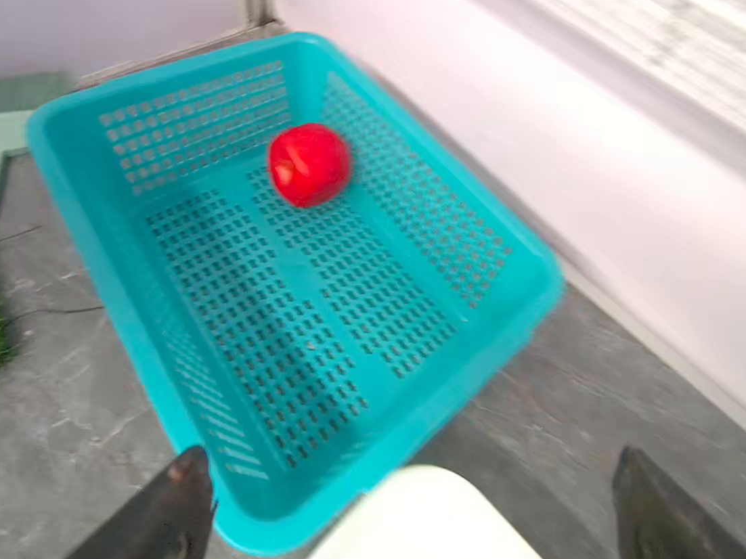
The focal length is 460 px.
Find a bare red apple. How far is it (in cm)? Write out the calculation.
Location: (309, 164)
Edges: (271, 177), (350, 153)
Size in the image = √((350 - 271)² + (177 - 153)²) = 83 px
Physical size ≈ 7.7 cm
Distance = focal length · physical size / size in the image = 460 · 7.7 / 83 = 42.7 cm
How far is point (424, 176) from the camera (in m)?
0.395
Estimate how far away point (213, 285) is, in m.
0.395
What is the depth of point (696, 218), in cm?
37.2
